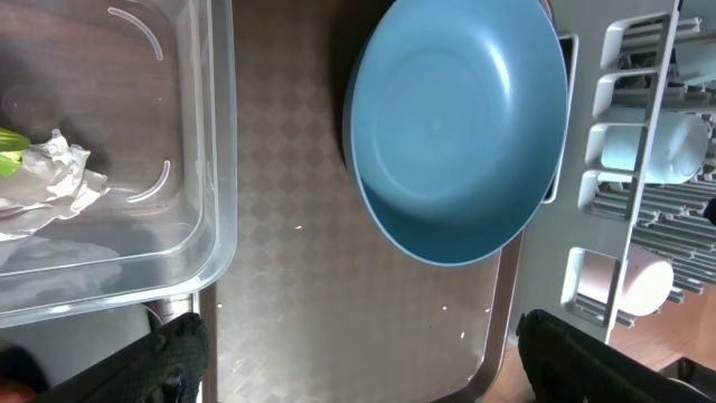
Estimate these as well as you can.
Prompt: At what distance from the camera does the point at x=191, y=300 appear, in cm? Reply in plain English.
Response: The z-distance from the camera to the point at x=191, y=300 is 22.7 cm.

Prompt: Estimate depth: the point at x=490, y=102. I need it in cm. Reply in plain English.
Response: The z-distance from the camera to the point at x=490, y=102 is 31.3 cm.

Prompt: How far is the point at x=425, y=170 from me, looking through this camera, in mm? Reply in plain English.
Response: The z-distance from the camera to the point at x=425, y=170 is 296 mm.

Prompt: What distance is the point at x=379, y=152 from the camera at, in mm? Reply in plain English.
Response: Measured from the camera, the point at x=379, y=152 is 270 mm away.

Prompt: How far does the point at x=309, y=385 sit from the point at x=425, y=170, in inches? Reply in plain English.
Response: Taking depth into account, the point at x=425, y=170 and the point at x=309, y=385 are 7.7 in apart.

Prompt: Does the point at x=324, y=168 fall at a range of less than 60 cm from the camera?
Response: yep

